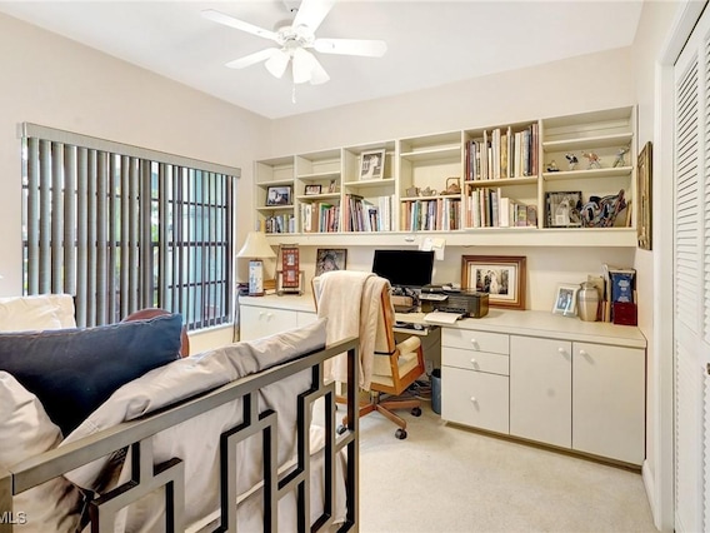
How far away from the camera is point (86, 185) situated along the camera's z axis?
265cm

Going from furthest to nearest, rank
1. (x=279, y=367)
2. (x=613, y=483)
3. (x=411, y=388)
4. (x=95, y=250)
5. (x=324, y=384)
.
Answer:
(x=411, y=388), (x=95, y=250), (x=613, y=483), (x=324, y=384), (x=279, y=367)

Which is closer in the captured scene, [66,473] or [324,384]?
[66,473]

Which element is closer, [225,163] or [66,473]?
[66,473]

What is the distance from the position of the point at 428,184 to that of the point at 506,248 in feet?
2.74

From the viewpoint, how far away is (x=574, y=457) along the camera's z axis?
2.37 metres

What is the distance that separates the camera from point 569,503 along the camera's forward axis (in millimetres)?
1954

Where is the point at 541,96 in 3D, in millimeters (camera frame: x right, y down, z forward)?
(1315, -1195, 2893)

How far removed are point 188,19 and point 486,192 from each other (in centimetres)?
222

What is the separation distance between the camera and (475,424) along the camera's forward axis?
2623 millimetres

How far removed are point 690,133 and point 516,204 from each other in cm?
148

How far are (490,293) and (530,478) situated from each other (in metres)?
1.36

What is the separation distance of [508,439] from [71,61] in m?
3.71

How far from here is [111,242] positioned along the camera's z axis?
2.80 m

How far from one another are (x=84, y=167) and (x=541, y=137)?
3072 mm

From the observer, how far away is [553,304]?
117 inches

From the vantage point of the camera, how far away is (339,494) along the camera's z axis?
1.41m

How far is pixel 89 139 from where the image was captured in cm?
263

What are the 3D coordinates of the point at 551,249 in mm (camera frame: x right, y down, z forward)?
(1423, -122, 2975)

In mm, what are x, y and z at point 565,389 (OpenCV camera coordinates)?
(1207, 708, 2361)

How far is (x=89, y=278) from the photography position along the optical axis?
8.76ft

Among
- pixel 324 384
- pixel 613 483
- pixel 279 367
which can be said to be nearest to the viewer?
pixel 279 367

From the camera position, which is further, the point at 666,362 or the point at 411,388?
the point at 411,388
